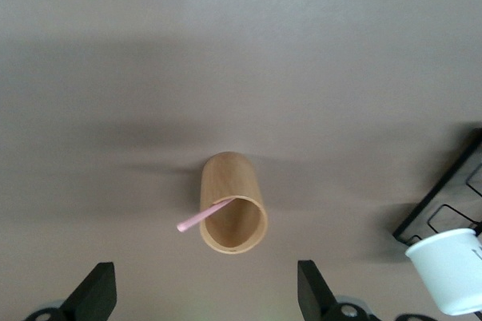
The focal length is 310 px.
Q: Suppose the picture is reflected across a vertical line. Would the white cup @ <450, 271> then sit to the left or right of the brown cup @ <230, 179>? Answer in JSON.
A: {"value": "left"}
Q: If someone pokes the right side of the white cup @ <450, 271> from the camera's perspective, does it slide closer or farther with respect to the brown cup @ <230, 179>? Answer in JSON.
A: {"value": "closer"}
